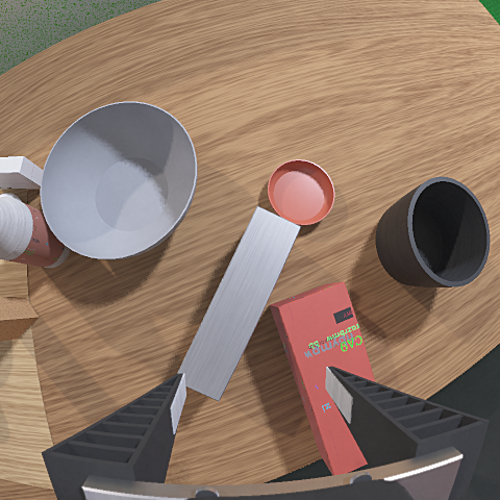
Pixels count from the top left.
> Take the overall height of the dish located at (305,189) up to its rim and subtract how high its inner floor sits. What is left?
around 1.3 centimetres
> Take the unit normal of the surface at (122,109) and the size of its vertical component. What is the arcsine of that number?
around 7°
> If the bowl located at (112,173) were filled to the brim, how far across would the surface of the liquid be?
around 15.2 centimetres
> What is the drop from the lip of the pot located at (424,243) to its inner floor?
around 7.5 centimetres
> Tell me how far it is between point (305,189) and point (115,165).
around 21.0 centimetres
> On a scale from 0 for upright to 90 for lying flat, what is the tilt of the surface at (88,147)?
around 34°
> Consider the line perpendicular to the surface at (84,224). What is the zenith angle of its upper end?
around 45°
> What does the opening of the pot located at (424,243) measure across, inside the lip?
around 9.7 centimetres
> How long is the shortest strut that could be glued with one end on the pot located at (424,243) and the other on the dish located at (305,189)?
around 5.8 centimetres
